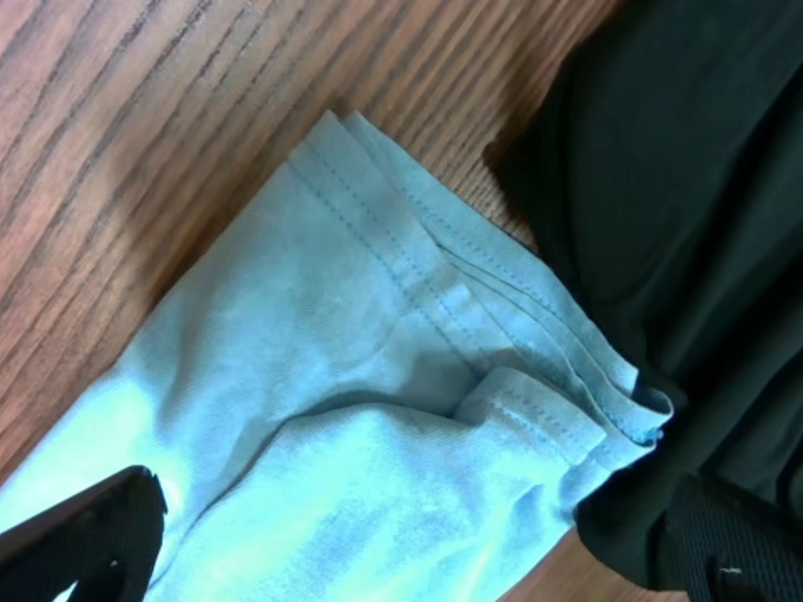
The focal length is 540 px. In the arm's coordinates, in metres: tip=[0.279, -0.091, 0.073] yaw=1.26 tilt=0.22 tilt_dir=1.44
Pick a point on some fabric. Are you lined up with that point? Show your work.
Fabric: at (365, 393)
Where the gripper would land: (362, 323)
Error right in the image ~ 0.000 m
Error up in the image ~ -0.023 m
Image right, in the arm's axes = (cos(yaw), sin(yaw)) = (cos(1.26), sin(1.26)) = (0.306, 0.952)
Image up, in the arm's axes = (-sin(yaw), cos(yaw)) = (-0.952, 0.306)
Move = error right * image right + error up * image up = 0.000 * (0.306, 0.952) + (-0.023) * (-0.952, 0.306) = (0.022, -0.007) m
Target = tip + move = (0.279, -0.091) + (0.022, -0.007) = (0.301, -0.098) m
Length of the move = sqrt(0.022**2 + (-0.007)**2) = 0.023 m
Lined up (within 0.02 m)? 0.023 >= 0.02, so no
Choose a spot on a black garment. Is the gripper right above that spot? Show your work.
Black garment: at (723, 156)
Where the gripper would land: (362, 323)
Error right in the image ~ 0.098 m
Error up in the image ~ 0.049 m
Image right, in the arm's axes = (cos(yaw), sin(yaw)) = (cos(1.26), sin(1.26)) = (0.306, 0.952)
Image up, in the arm's axes = (-sin(yaw), cos(yaw)) = (-0.952, 0.306)
Move = error right * image right + error up * image up = 0.098 * (0.306, 0.952) + 0.049 * (-0.952, 0.306) = (-0.017, 0.108) m
Target = tip + move = (0.279, -0.091) + (-0.017, 0.108) = (0.262, 0.017) m
Length of the move = sqrt((-0.017)**2 + 0.108**2) = 0.109 m
Lined up (within 0.02 m)? 0.109 >= 0.02, so no
